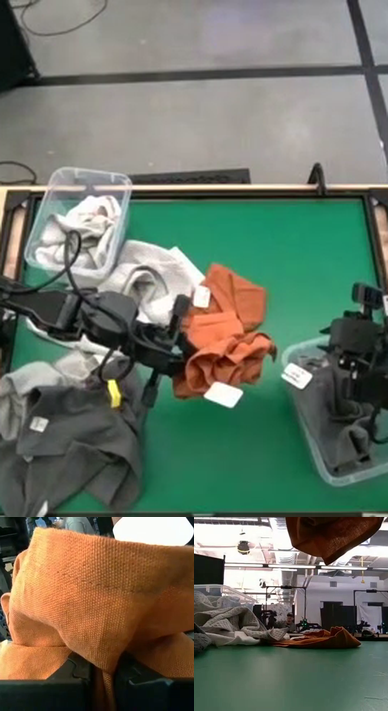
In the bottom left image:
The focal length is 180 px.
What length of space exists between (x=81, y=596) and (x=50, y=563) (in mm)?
18

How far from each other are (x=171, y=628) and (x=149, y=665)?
0.069 feet

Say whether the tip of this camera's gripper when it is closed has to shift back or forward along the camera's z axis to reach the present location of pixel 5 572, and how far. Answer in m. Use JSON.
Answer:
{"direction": "forward", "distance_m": 0.144}

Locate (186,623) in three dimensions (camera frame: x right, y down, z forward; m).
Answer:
(0.043, 0.004, 0.090)

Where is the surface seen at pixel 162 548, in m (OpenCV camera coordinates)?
(0.024, -0.024, 0.067)

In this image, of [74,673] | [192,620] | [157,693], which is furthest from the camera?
[192,620]

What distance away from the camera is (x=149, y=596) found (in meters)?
0.072

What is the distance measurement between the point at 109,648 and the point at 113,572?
0.102 feet

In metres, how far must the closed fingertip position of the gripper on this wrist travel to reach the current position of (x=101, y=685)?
0.035

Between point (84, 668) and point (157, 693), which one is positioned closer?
point (157, 693)

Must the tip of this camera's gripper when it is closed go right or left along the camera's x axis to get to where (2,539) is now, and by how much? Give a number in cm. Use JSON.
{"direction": "left", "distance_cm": 13.7}

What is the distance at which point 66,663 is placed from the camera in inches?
2.72

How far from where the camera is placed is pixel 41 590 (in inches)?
2.85

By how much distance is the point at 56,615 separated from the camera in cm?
7.2

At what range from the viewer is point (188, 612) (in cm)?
8.7

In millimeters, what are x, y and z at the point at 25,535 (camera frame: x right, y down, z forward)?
(-107, -118, 251)

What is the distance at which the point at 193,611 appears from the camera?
3.45 inches

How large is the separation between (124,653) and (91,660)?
17 millimetres

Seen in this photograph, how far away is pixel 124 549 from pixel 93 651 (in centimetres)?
4.2

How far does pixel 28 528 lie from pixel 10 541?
0.033 metres

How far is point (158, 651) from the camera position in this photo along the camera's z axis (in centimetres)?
9.5

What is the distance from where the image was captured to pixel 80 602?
0.227 ft

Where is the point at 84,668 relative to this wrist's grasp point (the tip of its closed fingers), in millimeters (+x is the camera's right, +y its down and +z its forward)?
(-3, 0, -44)

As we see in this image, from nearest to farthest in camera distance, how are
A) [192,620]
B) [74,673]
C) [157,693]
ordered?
1. [157,693]
2. [74,673]
3. [192,620]

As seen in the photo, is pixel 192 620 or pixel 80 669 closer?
pixel 80 669

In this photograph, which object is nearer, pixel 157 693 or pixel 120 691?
pixel 157 693

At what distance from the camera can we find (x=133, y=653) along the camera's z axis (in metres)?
0.094
